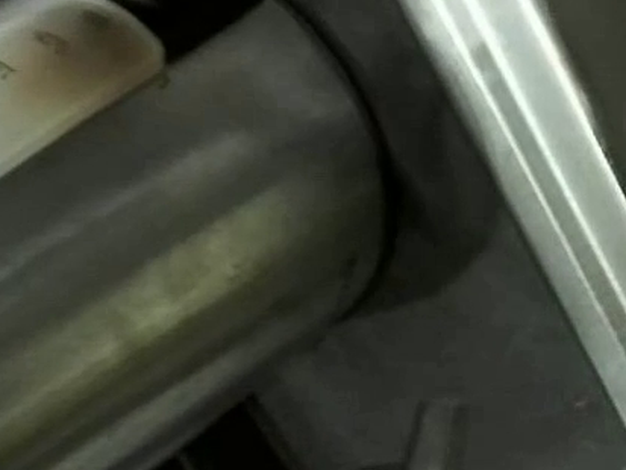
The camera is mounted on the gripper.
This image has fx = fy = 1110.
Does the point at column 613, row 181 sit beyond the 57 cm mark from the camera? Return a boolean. false
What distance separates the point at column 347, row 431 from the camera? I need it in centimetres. about 47.7 cm
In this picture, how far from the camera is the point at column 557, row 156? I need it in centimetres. about 33.8 cm
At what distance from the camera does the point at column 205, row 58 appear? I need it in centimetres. about 35.2 cm
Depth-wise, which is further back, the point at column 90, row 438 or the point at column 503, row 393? the point at column 503, row 393
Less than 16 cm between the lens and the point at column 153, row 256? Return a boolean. false
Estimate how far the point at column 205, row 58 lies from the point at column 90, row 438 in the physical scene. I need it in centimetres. about 11.7 cm
